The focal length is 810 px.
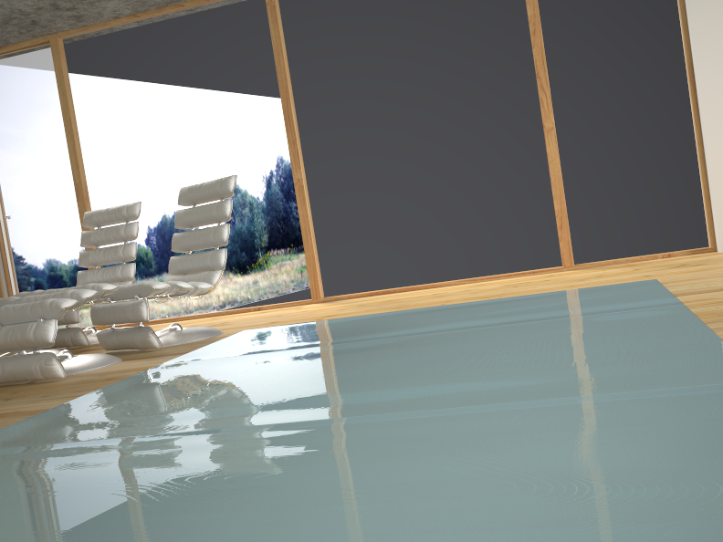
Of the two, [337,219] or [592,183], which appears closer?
[592,183]

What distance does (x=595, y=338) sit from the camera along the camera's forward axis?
2862 mm

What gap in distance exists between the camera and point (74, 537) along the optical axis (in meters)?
1.55

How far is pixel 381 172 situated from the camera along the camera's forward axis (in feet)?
19.7

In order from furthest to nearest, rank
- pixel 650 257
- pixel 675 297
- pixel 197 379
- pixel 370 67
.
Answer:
pixel 370 67, pixel 650 257, pixel 675 297, pixel 197 379

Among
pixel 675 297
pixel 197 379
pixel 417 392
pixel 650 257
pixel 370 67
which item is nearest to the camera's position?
pixel 417 392

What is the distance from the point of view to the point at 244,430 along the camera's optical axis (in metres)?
2.25

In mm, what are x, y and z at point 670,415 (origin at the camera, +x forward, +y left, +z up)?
(1765, -673, -315)

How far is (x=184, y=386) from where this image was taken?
10.4 feet

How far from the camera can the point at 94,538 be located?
1525mm

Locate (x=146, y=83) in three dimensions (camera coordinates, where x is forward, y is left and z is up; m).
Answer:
(6.41, 1.71, 1.49)

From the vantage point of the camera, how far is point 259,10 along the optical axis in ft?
20.1

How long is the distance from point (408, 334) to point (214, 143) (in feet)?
10.6

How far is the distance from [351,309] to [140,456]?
3.20 metres

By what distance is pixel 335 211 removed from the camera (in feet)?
20.1

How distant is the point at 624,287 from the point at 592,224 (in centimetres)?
154

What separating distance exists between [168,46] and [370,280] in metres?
2.43

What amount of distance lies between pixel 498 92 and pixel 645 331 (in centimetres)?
326

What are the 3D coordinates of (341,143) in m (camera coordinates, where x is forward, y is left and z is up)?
(6.06, 0.15, 0.95)

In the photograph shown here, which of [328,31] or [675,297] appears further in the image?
[328,31]

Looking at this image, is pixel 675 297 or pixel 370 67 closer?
pixel 675 297

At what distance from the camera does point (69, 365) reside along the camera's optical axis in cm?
413

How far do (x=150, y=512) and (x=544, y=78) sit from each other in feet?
15.5
